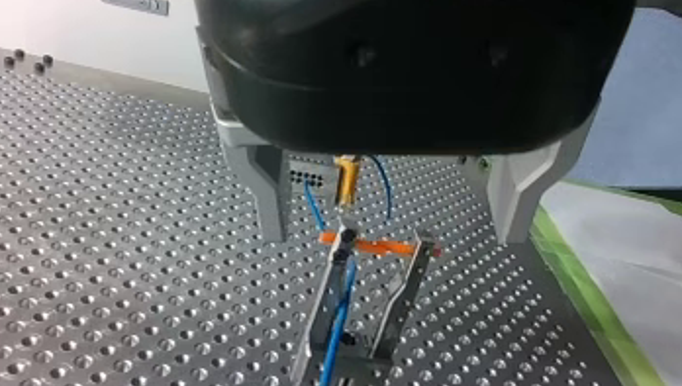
The point at (332,345) or the point at (651,204), which one's closer? point at (332,345)
Camera-to-point at (553,204) range? (Unit: cm) 71.3
Checking: how far is the point at (628,312) from my camera right now? (Unit: cm) 52.7
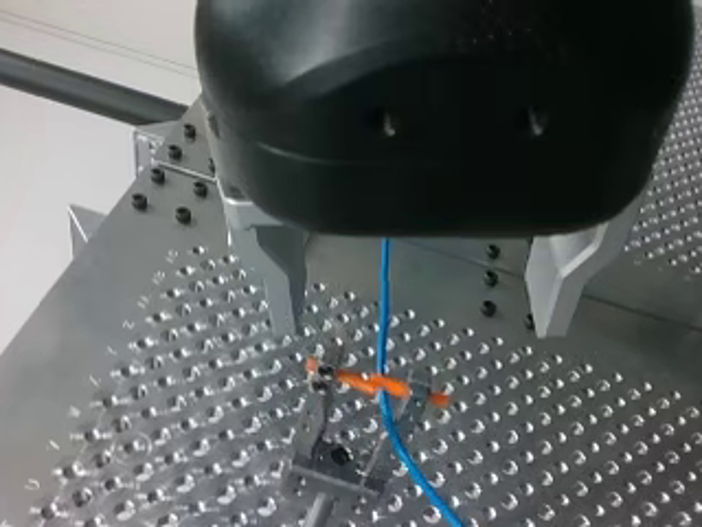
Camera-to-point at (5,317) range? (Unit: cm) 118.9
Checking: how far is the point at (589,451) from my camera right now? (Unit: cm) 37.8
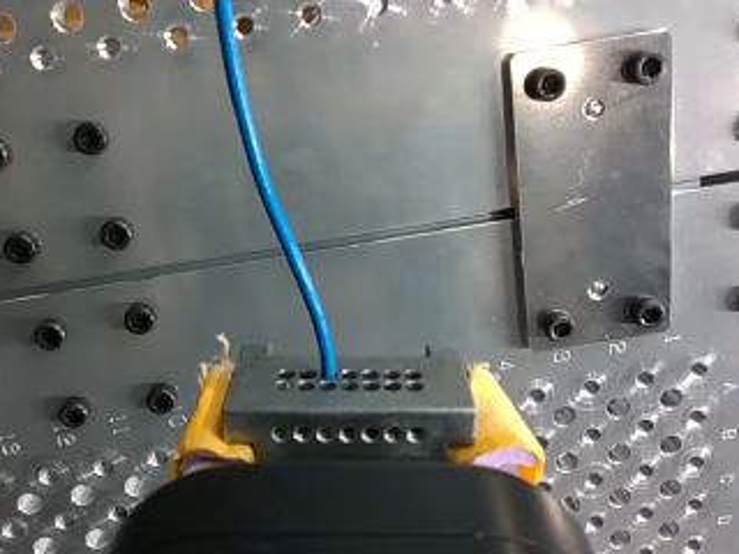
Camera-to-point at (366,121) range? (Unit: cm) 22.0
Checking: how far is the point at (329,446) from my camera right now? (Unit: cm) 11.2
